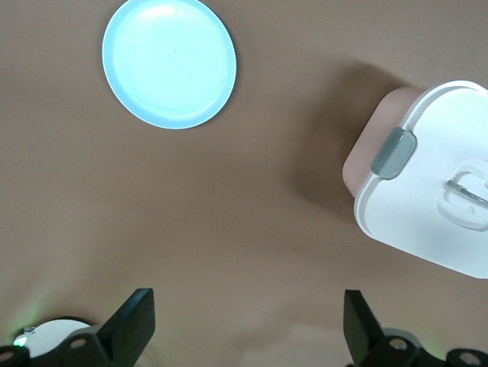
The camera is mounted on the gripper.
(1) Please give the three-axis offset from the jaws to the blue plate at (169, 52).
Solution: Left 13.3 cm, up 22.6 cm, forward 31.7 cm.
